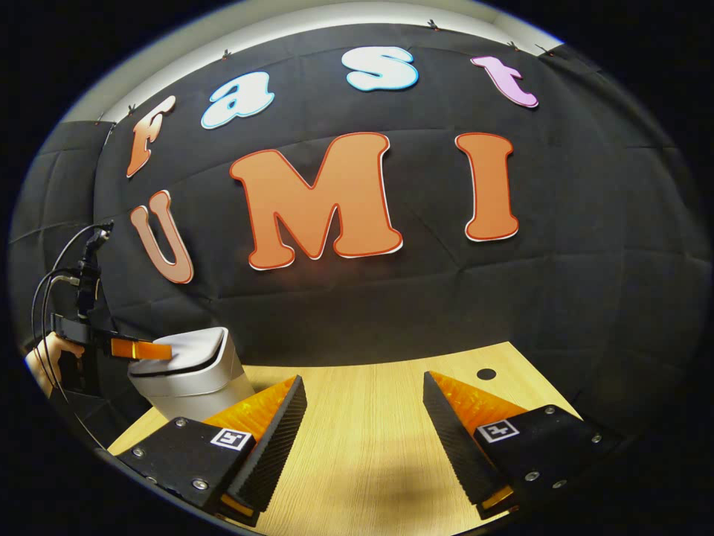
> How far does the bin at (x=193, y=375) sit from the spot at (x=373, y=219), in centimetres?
40.7
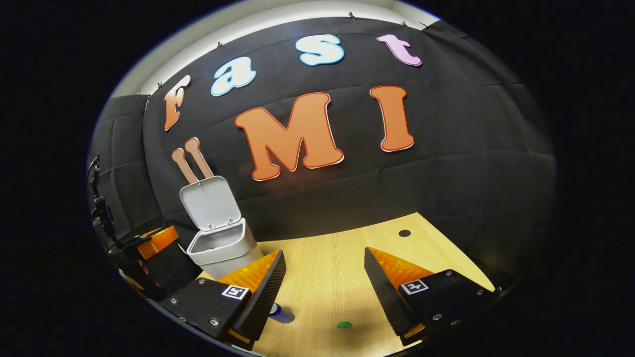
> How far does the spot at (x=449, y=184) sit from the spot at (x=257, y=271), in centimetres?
72.8
